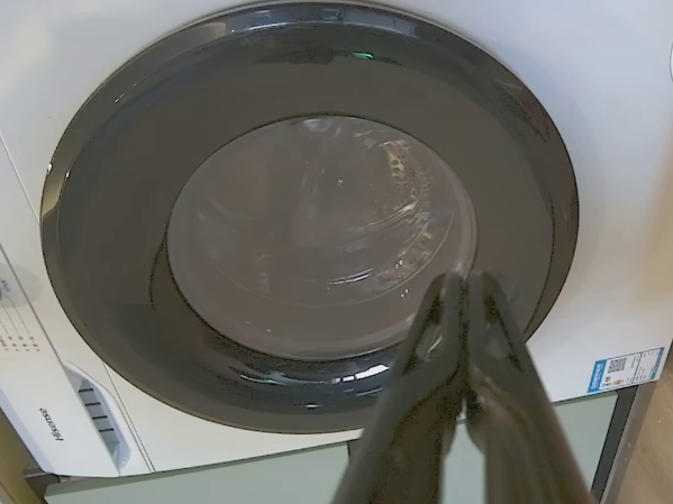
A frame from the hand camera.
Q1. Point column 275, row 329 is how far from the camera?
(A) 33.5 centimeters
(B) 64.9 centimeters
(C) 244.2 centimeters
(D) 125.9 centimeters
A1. B

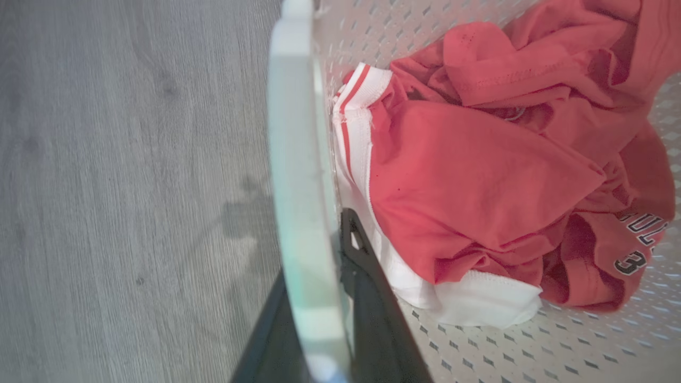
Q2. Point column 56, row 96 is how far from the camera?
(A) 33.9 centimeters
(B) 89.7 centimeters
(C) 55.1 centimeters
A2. A

